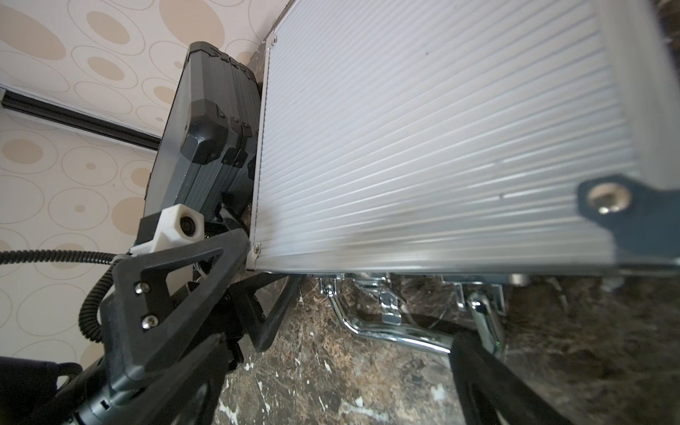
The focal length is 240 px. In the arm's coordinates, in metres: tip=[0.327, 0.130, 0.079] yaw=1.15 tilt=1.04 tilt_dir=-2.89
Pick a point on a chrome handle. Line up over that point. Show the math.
Chrome handle: pixel (385, 335)
Where the gripper would land: (421, 327)
Gap right in the image ~ -0.023 m
Gap up in the image ~ -0.007 m
Image right, in the arm's axes = (cos(yaw), sin(yaw)) = (cos(1.15), sin(1.15)) = (0.408, 0.913)
Image up, in the arm's axes = (-sin(yaw), cos(yaw)) = (-0.913, 0.408)
Move = gap right * image right + gap up * image up = -0.023 * (0.408, 0.913) + (-0.007) * (-0.913, 0.408) = (-0.003, -0.024) m
New position = tip + move = (0.327, 0.130) + (-0.003, -0.024) = (0.324, 0.106) m
Length of the move = sqrt((-0.003)**2 + (-0.024)**2) = 0.024 m
Lined up before moving (within 0.02 m)? 0.024 >= 0.02, so no
